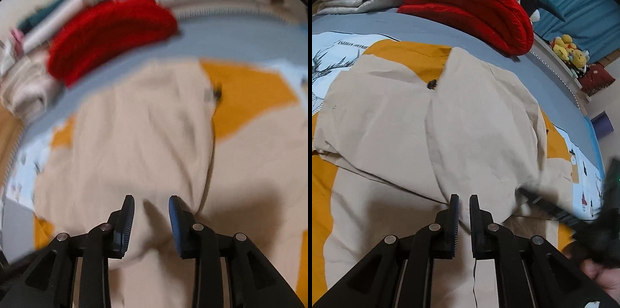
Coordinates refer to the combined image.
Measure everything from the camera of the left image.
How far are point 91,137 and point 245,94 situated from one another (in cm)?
25.5

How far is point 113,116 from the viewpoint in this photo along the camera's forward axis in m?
0.232

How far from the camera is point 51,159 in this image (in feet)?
0.899

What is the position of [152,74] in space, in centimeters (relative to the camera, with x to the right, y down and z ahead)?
(-0.1, -14.0, 23.1)

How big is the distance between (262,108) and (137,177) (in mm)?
200

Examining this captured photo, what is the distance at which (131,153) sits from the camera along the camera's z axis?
0.613 ft

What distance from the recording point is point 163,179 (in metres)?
0.154

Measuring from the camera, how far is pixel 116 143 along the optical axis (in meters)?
0.205

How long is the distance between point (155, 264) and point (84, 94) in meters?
0.515

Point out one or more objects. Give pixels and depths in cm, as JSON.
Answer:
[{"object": "beige garment", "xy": [145, 141], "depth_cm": 18.4}]

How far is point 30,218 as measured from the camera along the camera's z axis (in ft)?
0.940

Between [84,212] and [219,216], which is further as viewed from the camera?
[84,212]

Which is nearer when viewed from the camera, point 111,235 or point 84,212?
point 111,235

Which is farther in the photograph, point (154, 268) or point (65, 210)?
point (65, 210)

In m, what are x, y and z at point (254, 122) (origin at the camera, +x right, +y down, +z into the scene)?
(0.134, -0.044, 0.159)

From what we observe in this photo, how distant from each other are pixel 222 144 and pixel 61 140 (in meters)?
0.337

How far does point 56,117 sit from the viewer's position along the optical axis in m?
0.477

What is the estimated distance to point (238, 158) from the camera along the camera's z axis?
0.151m
